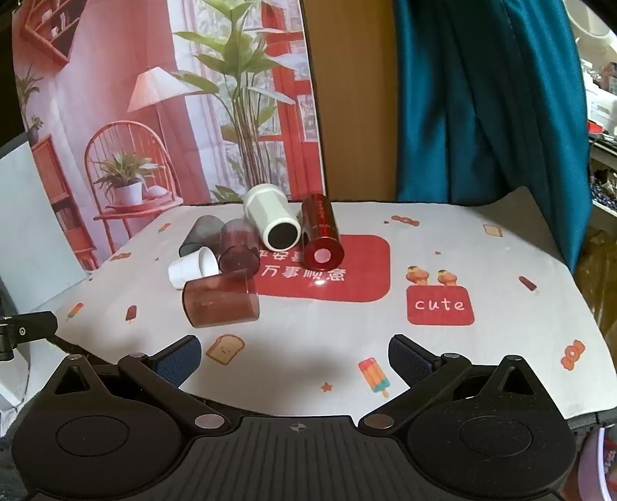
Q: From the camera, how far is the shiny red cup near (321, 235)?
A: Depth: 41.7 centimetres.
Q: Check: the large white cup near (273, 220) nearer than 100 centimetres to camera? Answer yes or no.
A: yes
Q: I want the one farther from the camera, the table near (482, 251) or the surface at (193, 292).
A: the table near (482, 251)
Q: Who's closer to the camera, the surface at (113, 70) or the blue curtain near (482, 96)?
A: Looks like the blue curtain near (482, 96).
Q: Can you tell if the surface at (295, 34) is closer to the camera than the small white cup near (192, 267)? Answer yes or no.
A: no
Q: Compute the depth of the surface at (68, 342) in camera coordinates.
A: Roughly 36.7 centimetres from the viewpoint.
